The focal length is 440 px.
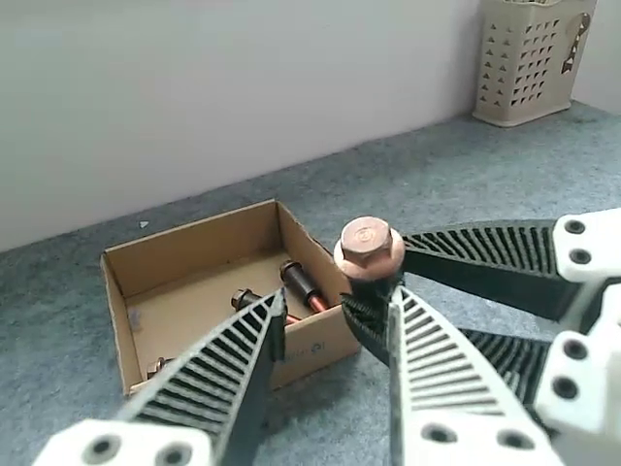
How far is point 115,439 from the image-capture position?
74mm

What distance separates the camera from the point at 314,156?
1.871 ft

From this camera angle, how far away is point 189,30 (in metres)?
0.422

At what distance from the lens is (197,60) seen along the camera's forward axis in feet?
1.445

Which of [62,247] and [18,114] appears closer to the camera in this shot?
[18,114]

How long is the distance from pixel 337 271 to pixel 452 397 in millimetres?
235

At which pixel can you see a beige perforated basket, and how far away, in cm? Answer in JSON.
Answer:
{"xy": [533, 57], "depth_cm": 56.5}

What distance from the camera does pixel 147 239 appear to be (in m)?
0.353

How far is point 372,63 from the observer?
53.8cm

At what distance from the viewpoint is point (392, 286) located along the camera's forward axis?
0.132 metres

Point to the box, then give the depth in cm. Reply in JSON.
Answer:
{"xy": [114, 311], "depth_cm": 30.7}

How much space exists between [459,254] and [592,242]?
0.036m

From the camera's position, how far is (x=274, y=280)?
1.253 feet

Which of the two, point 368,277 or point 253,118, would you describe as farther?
point 253,118

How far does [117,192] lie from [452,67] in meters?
0.460

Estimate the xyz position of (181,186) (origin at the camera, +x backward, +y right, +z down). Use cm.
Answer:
(-50.4, -14.8, -5.4)

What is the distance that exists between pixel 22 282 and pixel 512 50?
610 millimetres

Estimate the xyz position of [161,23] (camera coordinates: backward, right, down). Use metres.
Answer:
(-0.408, -0.139, -0.195)

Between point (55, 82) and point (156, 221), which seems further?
point (156, 221)
